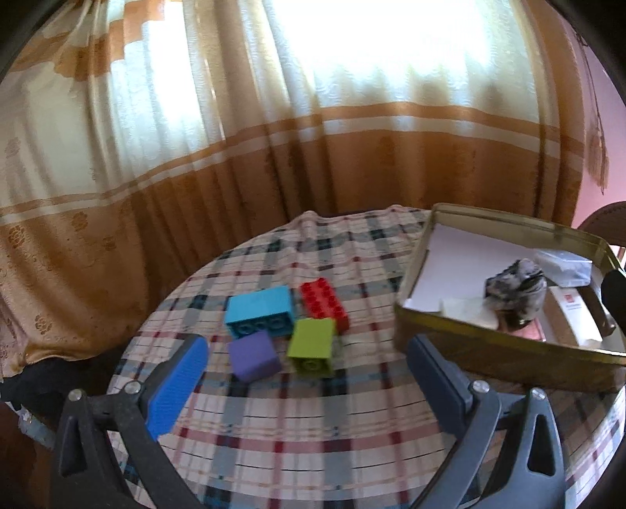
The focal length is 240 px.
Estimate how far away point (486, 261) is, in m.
0.224
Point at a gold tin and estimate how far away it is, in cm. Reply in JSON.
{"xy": [481, 351], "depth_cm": 12.8}
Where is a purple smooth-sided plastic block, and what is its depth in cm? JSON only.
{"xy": [255, 359], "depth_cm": 18.5}
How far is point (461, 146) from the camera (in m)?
0.373
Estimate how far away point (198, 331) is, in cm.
24.4
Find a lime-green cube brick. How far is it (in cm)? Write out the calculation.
Position in the image: (309, 352)
Edge pixels: (289, 347), (332, 348)
Size in the image = √((332 - 289)² + (348 - 347)²) = 43 px
Real size ≈ 3.3 cm
Distance from the camera = focal length × real size / size in the image = 240 × 3.3 / 43 = 18.4 cm
